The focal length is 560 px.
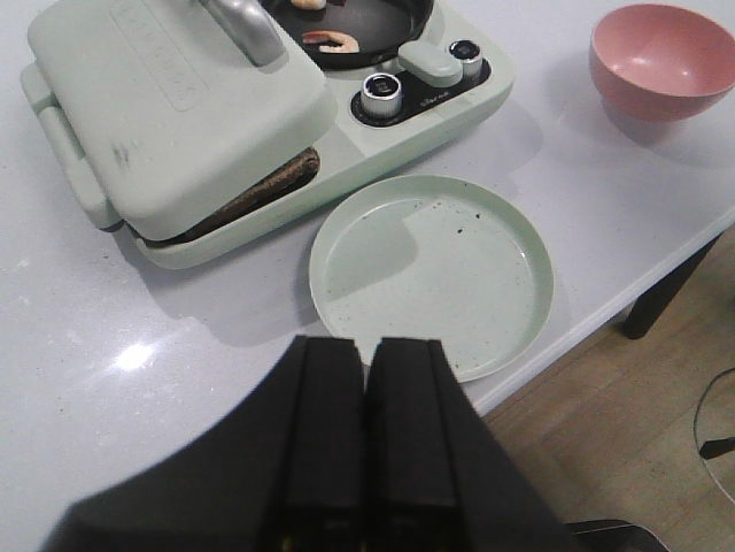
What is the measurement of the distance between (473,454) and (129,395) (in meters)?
0.369

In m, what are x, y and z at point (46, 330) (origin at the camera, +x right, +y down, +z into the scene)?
(-0.238, 0.059, 0.420)

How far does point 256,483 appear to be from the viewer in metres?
0.070

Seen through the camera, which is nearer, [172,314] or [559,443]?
[172,314]

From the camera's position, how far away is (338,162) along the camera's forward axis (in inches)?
17.07

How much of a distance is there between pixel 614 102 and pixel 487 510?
0.526 m

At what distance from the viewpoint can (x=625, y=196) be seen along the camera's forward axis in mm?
492

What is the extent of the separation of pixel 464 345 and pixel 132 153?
26.4 cm

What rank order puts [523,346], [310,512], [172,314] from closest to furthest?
[310,512]
[523,346]
[172,314]

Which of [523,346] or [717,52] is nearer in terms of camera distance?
[523,346]

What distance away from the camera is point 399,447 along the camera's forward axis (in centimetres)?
8.1

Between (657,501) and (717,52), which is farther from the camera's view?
(657,501)

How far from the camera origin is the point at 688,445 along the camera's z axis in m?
1.145

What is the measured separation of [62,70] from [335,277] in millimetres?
257

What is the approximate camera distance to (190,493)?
67mm

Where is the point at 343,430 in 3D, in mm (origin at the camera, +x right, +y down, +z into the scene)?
(-4, 27, 85)

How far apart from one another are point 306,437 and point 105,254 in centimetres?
42.6

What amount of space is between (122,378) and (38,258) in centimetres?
13.6

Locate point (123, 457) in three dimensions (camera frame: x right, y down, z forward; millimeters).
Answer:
(-160, 135, 371)

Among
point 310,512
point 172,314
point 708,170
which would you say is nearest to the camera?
point 310,512

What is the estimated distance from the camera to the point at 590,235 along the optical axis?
46.9cm

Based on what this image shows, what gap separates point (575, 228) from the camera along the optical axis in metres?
0.473

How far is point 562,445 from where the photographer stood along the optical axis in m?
1.143
